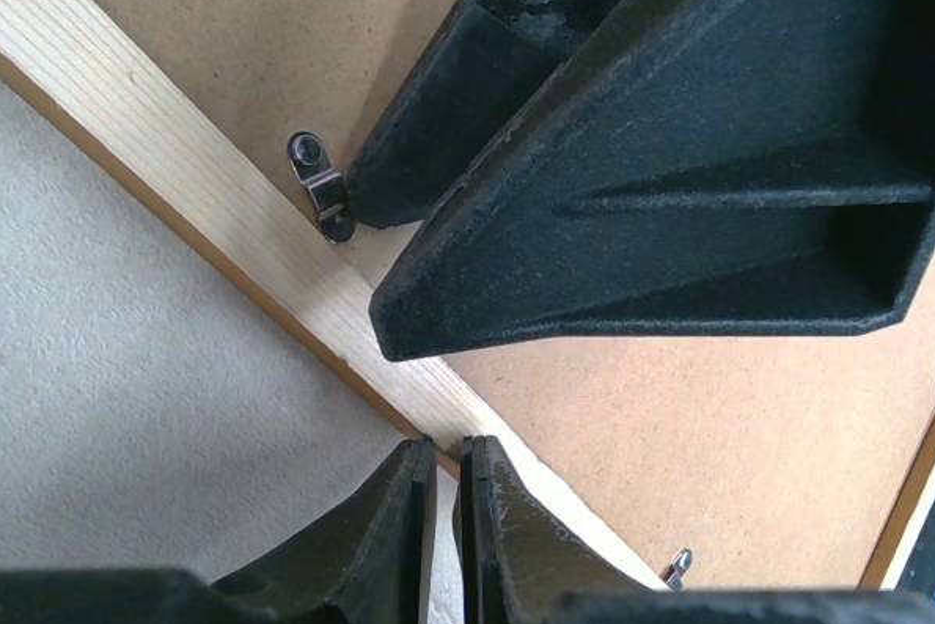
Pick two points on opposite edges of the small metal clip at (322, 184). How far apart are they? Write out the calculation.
True size ≈ 2.2 cm
Edges: (300, 132), (347, 240)
Size in the image = √((347 - 300)² + (240 - 132)²) = 118 px
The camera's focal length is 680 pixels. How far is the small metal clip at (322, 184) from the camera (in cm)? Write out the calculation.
Distance from the camera = focal length × true size / size in the image = 680 × 2.2 / 118 = 12.7 cm
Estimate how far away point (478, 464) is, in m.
0.124
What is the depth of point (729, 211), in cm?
9.8
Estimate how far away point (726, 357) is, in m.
0.219
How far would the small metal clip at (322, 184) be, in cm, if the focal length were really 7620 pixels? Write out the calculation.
Distance from the camera = focal length × true size / size in the image = 7620 × 2.2 / 118 = 142.1 cm
